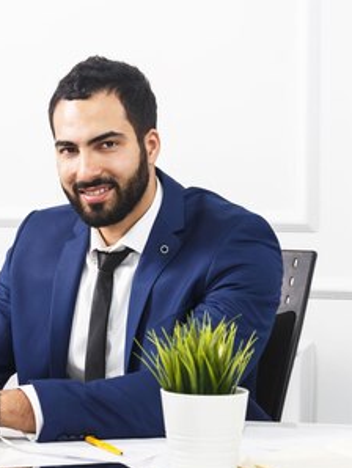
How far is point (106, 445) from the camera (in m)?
1.94
